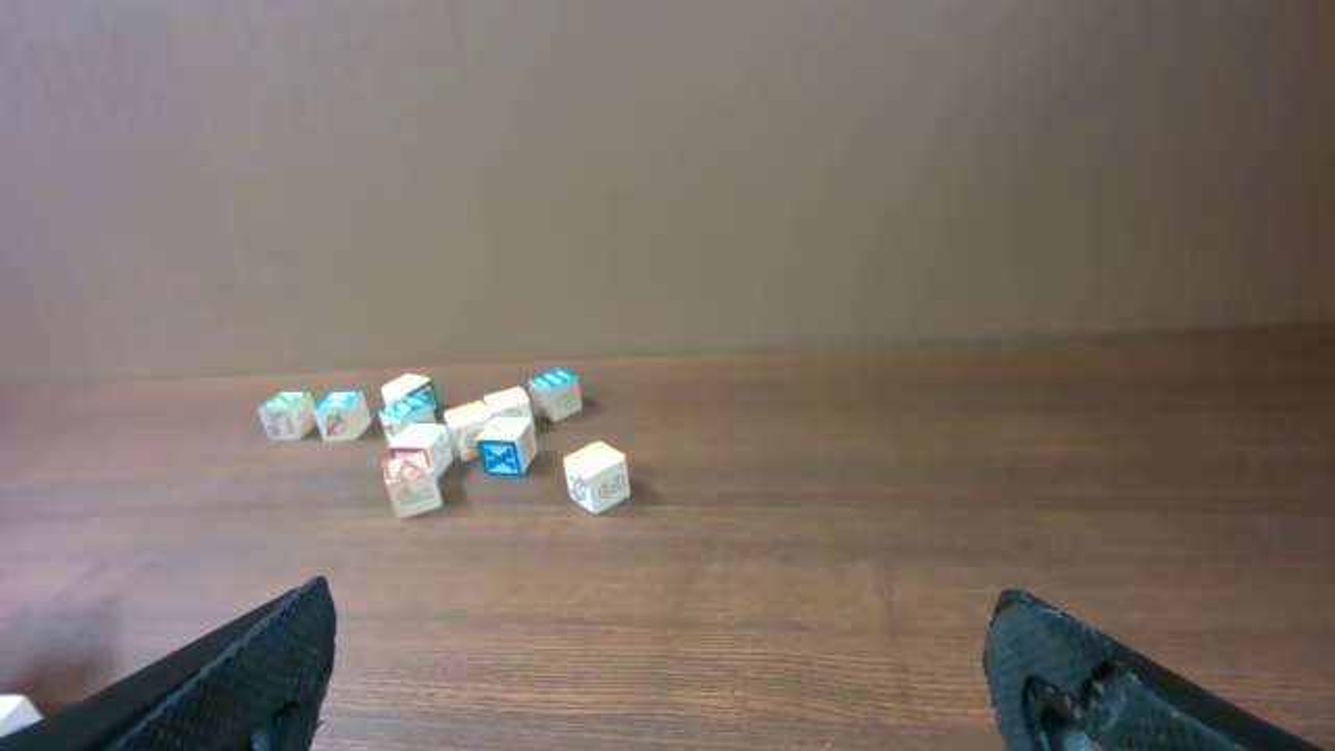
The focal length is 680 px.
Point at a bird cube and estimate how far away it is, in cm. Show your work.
Position in the image: (507, 439)
Endpoints: (507, 418), (507, 476)
Apparent span = 476 - 418 = 58 px
Real span ≈ 4.1 cm
Distance = focal length · real span / apparent span = 680 · 4.1 / 58 = 48.1 cm
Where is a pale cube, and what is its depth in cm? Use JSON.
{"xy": [470, 416], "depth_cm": 49.9}
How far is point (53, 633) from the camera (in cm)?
37.2
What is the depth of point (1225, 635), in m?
0.300
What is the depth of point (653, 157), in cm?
57.0
